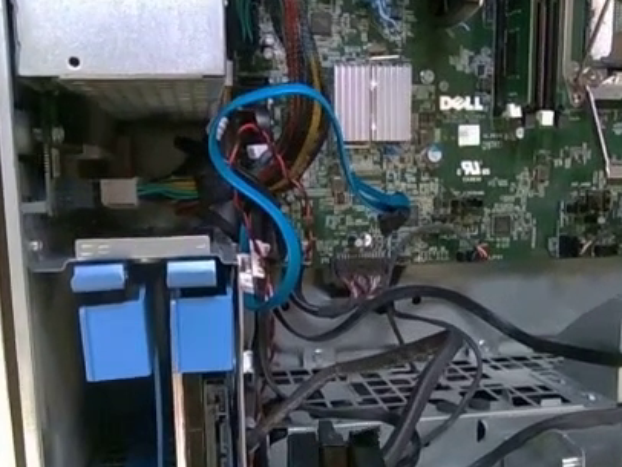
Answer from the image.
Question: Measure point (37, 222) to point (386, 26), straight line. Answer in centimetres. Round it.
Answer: 23 cm

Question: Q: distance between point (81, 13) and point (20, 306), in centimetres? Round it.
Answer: 9 cm

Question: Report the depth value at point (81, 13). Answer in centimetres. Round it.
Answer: 18 cm

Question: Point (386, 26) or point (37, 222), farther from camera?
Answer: Point (386, 26)

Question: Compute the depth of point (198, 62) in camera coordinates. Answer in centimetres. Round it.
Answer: 19 cm

